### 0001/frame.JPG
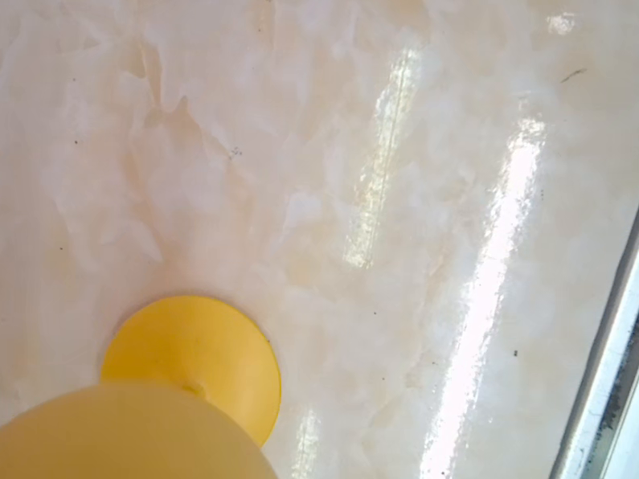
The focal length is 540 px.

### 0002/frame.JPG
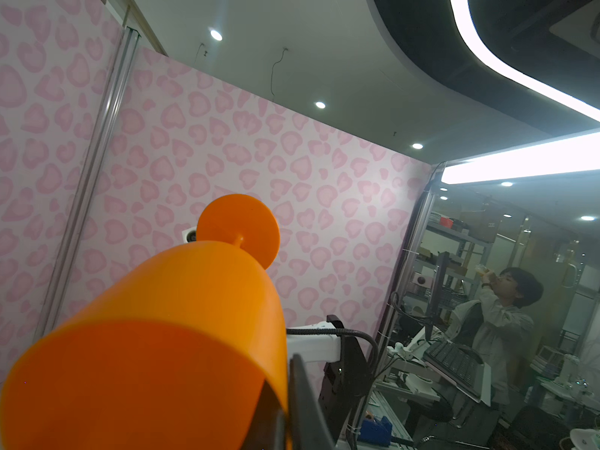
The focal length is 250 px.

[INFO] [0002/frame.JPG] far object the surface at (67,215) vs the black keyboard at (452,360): the black keyboard at (452,360)
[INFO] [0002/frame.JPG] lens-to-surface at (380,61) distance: 215.1 cm
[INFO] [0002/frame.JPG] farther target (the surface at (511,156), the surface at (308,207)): the surface at (308,207)
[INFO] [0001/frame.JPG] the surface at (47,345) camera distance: 22.5 cm
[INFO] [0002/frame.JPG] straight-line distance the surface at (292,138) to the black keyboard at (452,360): 81.3 cm
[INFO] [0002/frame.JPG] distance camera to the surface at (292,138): 81.6 cm
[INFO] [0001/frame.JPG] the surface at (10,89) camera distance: 21.8 cm
